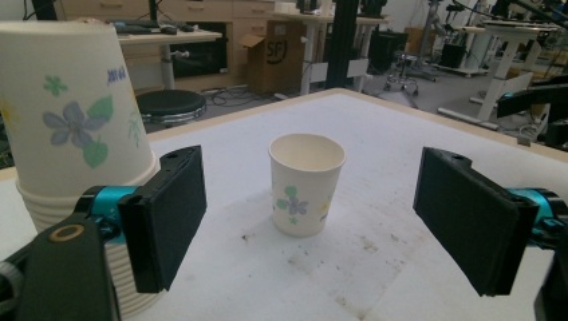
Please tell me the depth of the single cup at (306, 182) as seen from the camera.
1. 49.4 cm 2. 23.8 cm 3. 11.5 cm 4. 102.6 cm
2
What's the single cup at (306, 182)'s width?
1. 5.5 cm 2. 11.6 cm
1
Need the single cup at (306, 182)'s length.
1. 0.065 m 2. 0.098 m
2
